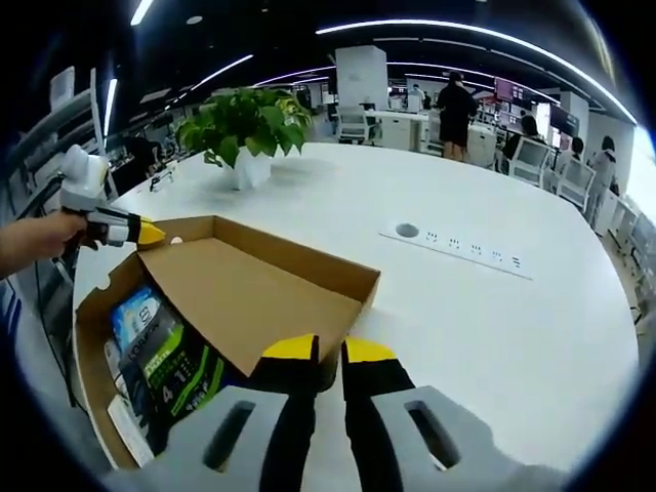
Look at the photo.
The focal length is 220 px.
Prompt: Depth to the surface at column 160, row 263, please. A rough figure will do.
Response: 208 millimetres

Prompt: What's the distance to the potted green plant seen at column 244, row 128 from the camera position? A rough figure will do.
Response: 440 millimetres

Prompt: Where along the depth axis is the round white table seen at column 492, row 328, counting from the camera? A rough figure will do.
Response: 190 millimetres

